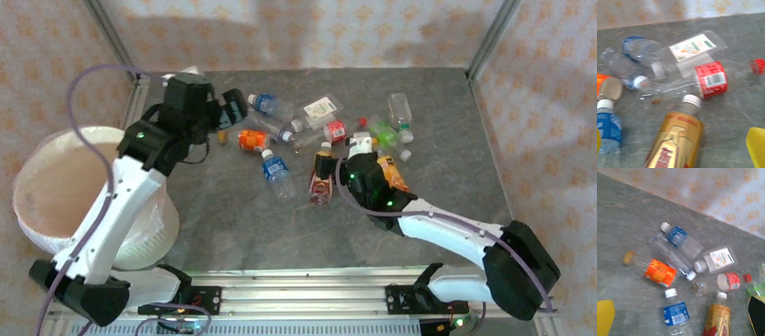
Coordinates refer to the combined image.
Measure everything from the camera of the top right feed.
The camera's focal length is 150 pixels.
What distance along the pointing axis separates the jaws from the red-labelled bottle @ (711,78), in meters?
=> 0.158 m.
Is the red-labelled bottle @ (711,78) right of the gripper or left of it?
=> Right.
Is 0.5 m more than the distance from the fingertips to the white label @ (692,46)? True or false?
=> True.
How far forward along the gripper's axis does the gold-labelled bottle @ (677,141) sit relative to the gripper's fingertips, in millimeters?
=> 66 mm.
